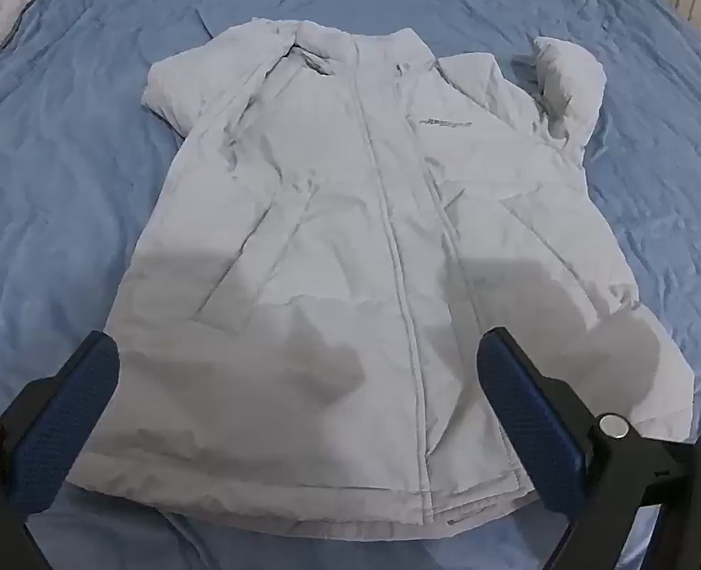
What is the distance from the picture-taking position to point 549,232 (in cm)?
44.2

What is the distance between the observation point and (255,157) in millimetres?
484

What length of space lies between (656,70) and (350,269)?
3.654 feet

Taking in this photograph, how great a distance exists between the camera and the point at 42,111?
0.555m

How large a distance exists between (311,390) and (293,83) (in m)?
0.469

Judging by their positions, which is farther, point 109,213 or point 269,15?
point 269,15

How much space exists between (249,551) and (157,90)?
1.854 feet

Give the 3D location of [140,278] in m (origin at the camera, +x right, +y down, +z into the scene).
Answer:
(-0.180, -0.001, 0.346)

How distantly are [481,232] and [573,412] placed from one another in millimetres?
369

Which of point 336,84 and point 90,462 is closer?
point 90,462

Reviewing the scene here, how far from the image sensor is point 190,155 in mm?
422

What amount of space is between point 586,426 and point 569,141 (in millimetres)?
580

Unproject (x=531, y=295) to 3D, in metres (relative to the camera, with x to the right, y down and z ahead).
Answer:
(0.163, 0.014, 0.371)

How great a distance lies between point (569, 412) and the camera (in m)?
0.079

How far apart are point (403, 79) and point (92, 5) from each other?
871 mm

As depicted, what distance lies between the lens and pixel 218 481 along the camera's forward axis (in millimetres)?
249

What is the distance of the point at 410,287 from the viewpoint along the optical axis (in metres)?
0.387

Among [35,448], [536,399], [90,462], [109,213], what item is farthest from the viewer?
[109,213]

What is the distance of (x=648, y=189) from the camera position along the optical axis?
2.061 feet

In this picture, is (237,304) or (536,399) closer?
(536,399)

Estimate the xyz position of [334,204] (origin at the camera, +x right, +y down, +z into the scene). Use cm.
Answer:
(-1.6, -8.3, 44.5)

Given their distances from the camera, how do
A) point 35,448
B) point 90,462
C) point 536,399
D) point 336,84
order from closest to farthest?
point 35,448
point 536,399
point 90,462
point 336,84

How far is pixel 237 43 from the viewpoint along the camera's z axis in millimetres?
586
